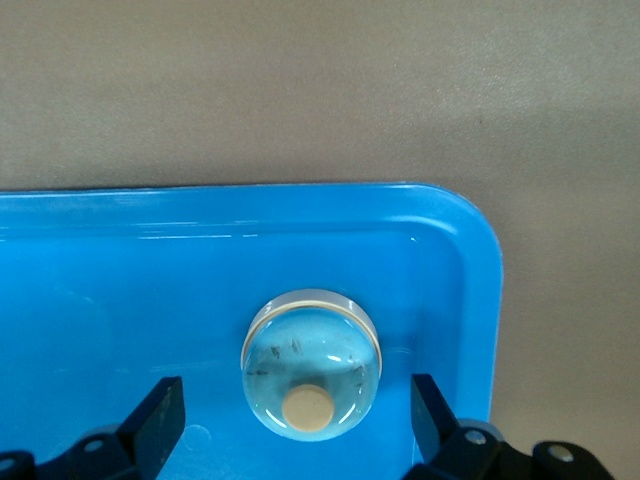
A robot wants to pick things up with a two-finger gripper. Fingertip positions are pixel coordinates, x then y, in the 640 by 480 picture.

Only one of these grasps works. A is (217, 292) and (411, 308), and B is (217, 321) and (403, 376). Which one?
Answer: B

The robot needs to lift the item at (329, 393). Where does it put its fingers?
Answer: [[216, 347], [404, 362]]

